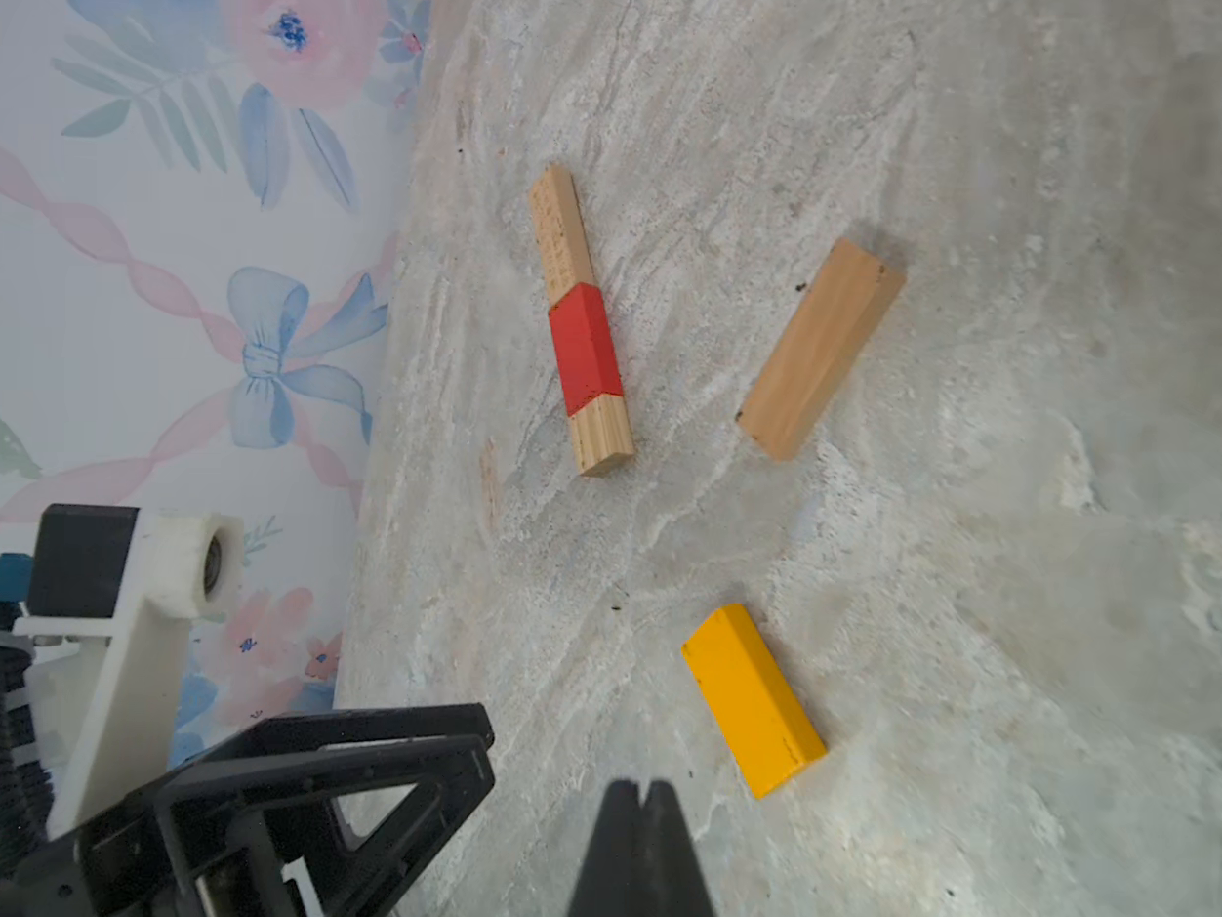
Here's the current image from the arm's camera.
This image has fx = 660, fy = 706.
What's the actual width across the natural wood bar? A rough figure will do.
=> approximately 28 millimetres
